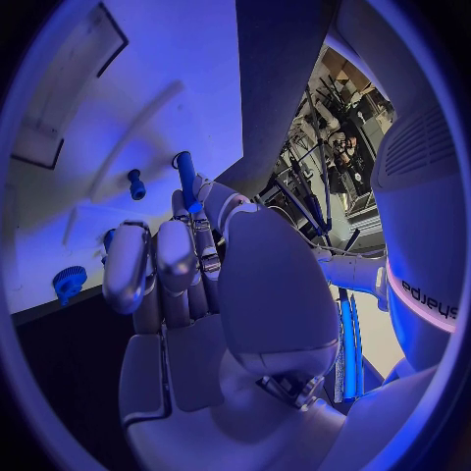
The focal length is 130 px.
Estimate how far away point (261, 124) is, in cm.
17.7
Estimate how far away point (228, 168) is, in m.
0.230
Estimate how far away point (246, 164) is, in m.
0.273
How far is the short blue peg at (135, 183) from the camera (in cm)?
9.6
